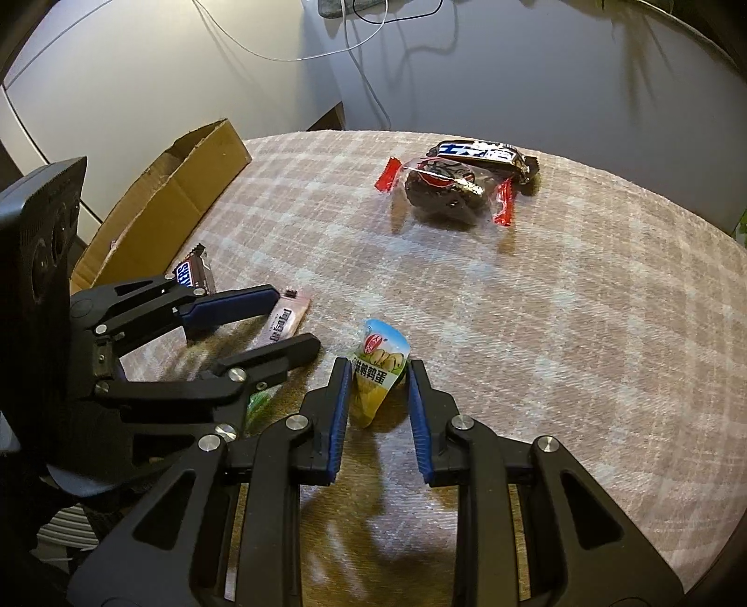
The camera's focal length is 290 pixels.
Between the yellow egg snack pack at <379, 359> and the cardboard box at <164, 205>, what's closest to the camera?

the yellow egg snack pack

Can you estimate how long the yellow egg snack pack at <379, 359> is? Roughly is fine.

4 centimeters

